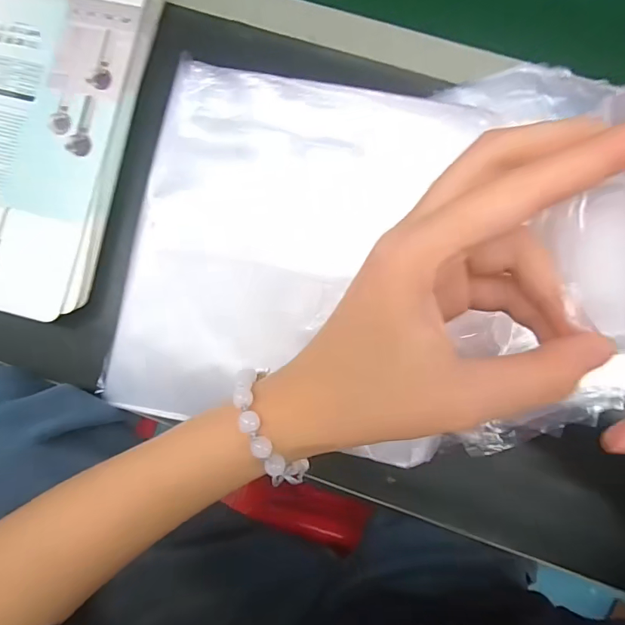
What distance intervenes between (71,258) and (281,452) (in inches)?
8.89

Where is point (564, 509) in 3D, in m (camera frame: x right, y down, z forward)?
(0.183, 0.144, 0.317)

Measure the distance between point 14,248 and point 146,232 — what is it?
0.10 metres

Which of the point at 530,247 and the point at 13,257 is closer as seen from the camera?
the point at 530,247

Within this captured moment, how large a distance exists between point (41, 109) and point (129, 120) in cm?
6.2

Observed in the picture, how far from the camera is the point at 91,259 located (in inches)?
11.94

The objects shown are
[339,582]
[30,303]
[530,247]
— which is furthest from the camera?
[339,582]

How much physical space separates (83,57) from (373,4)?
12.59 inches

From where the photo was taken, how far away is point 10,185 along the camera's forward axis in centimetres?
29.9

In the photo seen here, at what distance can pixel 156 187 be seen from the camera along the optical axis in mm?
299

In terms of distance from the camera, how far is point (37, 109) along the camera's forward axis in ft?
0.99

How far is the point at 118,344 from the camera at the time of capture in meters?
0.30

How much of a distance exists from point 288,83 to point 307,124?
4.1cm

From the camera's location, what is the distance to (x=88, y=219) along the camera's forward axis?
11.80 inches

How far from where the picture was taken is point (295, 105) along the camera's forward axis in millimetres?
312

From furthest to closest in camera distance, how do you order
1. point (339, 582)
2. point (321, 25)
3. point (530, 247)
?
point (339, 582)
point (321, 25)
point (530, 247)

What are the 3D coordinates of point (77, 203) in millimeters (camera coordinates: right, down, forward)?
(-168, -77, 299)

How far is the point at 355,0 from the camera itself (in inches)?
18.56

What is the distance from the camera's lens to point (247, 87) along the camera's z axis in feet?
1.05

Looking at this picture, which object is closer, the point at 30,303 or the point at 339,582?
the point at 30,303

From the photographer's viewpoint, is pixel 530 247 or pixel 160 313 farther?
pixel 160 313

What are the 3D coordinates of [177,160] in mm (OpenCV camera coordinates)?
(-97, -108, 302)

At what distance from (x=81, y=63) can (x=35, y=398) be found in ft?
0.78
